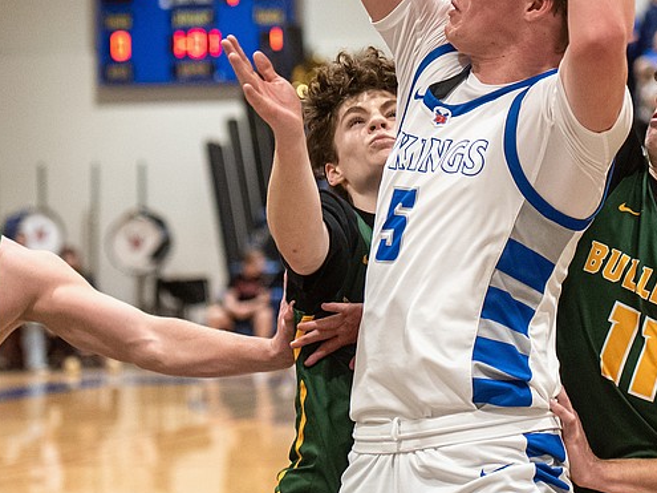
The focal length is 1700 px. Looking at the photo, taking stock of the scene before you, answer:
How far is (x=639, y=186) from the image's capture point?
3.56 metres

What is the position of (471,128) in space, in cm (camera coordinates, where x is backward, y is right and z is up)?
(-304, 26, 21)

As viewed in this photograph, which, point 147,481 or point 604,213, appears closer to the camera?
point 604,213

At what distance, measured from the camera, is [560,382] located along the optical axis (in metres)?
3.35

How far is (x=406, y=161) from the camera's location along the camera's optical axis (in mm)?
3121

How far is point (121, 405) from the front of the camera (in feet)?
50.3

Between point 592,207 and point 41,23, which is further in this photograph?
point 41,23

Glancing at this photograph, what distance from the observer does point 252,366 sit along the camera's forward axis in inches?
153

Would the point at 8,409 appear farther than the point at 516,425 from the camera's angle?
Yes

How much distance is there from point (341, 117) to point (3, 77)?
22372 mm

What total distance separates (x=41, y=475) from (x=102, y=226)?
47.0ft

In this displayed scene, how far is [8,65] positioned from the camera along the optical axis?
2551cm

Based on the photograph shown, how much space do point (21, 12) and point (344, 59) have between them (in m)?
22.5

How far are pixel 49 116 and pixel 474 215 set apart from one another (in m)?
22.9

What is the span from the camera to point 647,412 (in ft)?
11.2

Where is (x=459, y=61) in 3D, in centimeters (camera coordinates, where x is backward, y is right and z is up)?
(-318, 25, 35)

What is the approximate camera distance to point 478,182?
298 cm

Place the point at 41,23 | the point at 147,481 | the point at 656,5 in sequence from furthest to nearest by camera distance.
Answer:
the point at 41,23 → the point at 656,5 → the point at 147,481

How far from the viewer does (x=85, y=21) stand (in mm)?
25237

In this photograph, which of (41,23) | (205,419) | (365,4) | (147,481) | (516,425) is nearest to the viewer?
(516,425)

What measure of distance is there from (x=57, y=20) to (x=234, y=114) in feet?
10.7

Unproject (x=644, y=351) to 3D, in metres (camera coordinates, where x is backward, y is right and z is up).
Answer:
(-3.44, 0.64, -0.21)

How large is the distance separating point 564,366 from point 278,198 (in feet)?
2.33
